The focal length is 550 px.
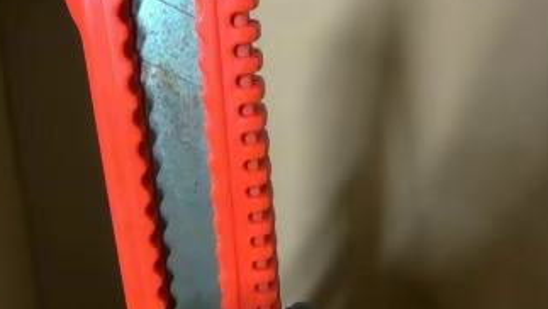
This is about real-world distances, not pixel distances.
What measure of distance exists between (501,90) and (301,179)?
0.255ft

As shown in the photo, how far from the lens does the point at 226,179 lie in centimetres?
7.0

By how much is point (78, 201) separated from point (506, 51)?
15.6 cm

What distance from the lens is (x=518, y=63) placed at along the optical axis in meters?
0.203

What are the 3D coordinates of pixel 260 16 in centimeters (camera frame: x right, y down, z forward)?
(-0.5, -4.6, 18.4)

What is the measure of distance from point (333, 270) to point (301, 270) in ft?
0.037

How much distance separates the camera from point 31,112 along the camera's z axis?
17.0 centimetres

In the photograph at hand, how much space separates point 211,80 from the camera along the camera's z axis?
2.62 inches

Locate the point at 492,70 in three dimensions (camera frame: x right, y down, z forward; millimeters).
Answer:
(76, -29, 201)

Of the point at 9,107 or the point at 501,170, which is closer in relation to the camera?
the point at 9,107

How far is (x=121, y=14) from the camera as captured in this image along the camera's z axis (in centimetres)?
6.4

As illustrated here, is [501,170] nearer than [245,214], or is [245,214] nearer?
[245,214]

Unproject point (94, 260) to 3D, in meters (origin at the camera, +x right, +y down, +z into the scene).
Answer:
(-0.059, 0.035, 0.174)

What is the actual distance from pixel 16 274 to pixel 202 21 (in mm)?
126

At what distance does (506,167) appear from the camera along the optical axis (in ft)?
0.666

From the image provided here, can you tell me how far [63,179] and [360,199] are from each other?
10.0 cm

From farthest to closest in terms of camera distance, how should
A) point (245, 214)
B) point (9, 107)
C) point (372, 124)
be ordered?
point (372, 124) → point (9, 107) → point (245, 214)

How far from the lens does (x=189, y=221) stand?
0.242 feet

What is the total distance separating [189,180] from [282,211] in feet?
0.383

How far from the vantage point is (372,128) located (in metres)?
0.192

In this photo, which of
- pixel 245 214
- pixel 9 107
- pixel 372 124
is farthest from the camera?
pixel 372 124

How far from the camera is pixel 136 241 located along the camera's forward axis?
0.072 metres

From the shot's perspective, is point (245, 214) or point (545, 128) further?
point (545, 128)
